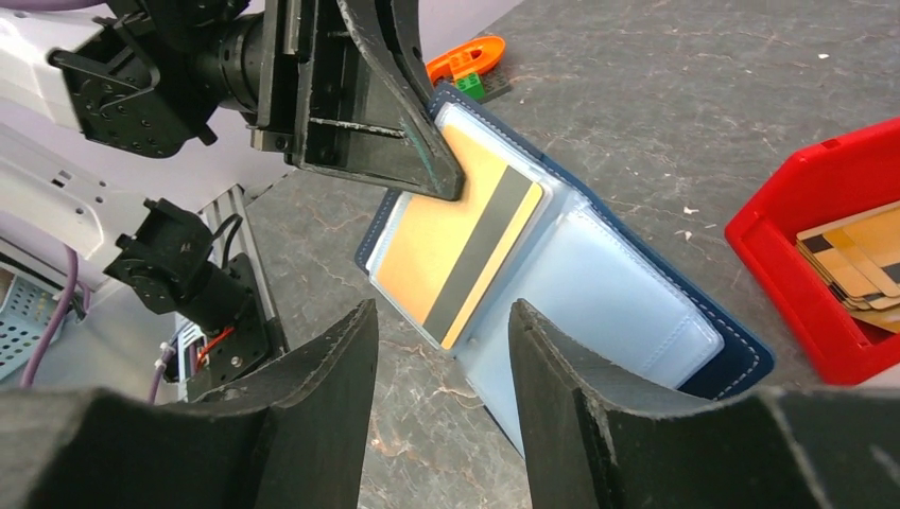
Are the jaws nearer the red tray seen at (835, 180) or the gold credit card seen at (451, 243)?
Answer:
The gold credit card
